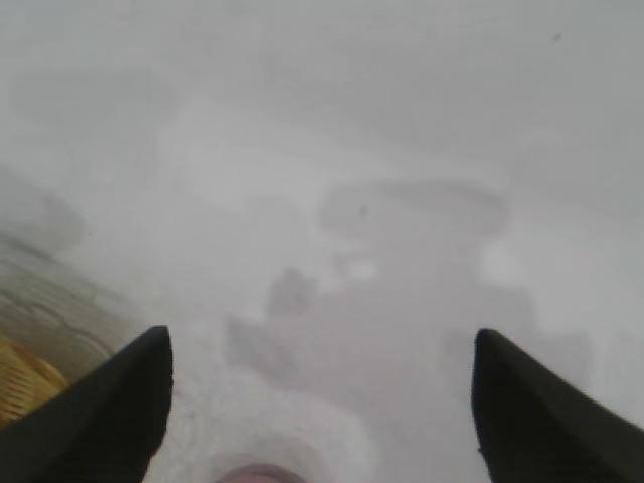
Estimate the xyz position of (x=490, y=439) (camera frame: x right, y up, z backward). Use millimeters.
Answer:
(32, -41, -102)

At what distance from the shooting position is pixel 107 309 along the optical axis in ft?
0.84

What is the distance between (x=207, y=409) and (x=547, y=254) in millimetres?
168

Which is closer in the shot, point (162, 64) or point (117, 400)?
point (117, 400)

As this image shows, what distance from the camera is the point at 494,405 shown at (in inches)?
3.92

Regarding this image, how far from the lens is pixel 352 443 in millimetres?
230

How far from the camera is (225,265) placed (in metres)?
0.25

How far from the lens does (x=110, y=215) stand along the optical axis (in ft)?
0.85

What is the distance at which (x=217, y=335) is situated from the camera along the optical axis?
0.801 feet

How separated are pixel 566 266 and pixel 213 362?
6.41 inches

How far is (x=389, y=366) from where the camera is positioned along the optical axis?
22.9 cm

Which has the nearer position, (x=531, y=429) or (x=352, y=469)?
(x=531, y=429)

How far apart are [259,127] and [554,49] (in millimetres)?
136

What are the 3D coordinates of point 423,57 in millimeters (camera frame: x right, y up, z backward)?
(45, 79, -236)

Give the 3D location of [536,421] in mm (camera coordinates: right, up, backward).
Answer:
(34, -31, -84)

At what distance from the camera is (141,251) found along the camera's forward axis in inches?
10.00

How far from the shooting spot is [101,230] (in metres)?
0.26

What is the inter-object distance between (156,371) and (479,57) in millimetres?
196

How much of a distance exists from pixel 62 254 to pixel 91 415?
0.20m

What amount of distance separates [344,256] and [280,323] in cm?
4.3

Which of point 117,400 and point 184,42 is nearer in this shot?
point 117,400
